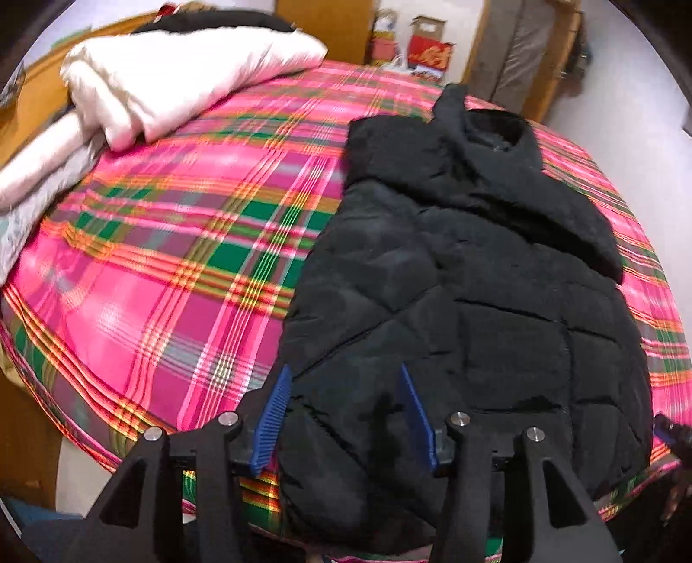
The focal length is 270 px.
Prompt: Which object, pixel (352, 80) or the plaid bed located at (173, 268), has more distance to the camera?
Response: pixel (352, 80)

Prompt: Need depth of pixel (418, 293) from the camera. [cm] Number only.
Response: 19.0

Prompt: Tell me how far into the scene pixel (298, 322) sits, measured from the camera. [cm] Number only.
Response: 17.0

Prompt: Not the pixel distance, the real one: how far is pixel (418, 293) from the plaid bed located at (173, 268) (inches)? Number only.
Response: 8.7

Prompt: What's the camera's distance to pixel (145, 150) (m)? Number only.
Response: 0.346

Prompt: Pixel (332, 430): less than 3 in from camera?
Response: No

